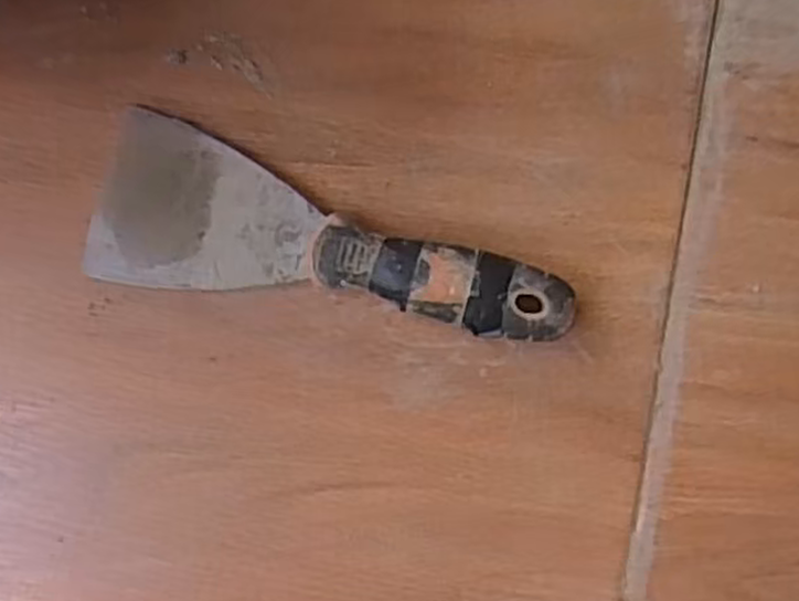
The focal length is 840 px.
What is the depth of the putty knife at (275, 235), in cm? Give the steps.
Edges: (104, 185), (566, 334)
Real size across the view ≈ 20.0 cm
Size in pixels = sqrt((566 - 104)^2 + (334 - 185)^2) = 485 px
Depth = focal length * real size / size in pixels = 840 * 20.0 / 485 = 34.6 cm
